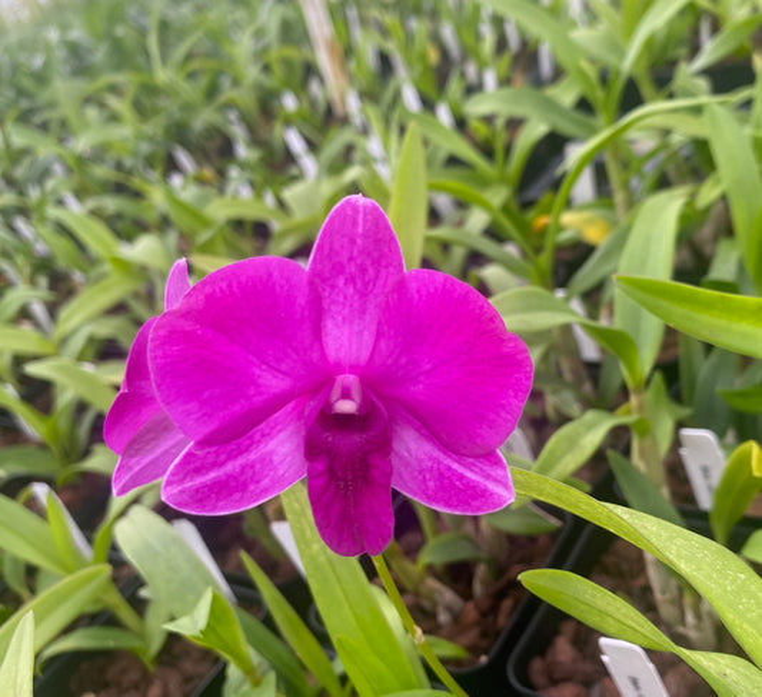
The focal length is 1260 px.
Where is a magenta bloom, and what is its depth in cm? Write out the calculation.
Location: (338, 385)
Endpoints: (129, 377), (526, 394)
Apparent span = sqrt((526 - 129)**2 + (394 - 377)**2) = 397 px
True span ~ 7.6 cm
Depth = focal length * true span / apparent span = 1260 * 7.6 / 397 = 24.1 cm
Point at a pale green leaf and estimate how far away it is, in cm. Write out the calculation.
Location: (411, 198)
Endpoints: (409, 268), (411, 123)
Apparent span = sqrt((411 - 409)**2 + (268 - 123)**2) = 145 px
True span ~ 3.7 cm
Depth = focal length * true span / apparent span = 1260 * 3.7 / 145 = 32.2 cm
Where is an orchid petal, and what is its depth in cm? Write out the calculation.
Location: (449, 362)
Endpoints: (396, 284), (503, 440)
Apparent span = sqrt((503 - 396)**2 + (440 - 284)**2) = 189 px
True span ~ 3.6 cm
Depth = focal length * true span / apparent span = 1260 * 3.6 / 189 = 24.0 cm
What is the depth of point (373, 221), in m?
0.240
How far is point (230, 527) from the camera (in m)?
0.461
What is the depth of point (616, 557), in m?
0.356
